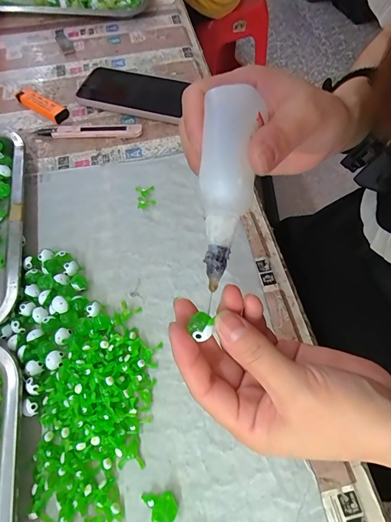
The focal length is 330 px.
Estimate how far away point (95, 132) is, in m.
0.403
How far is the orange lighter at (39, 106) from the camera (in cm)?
43.5
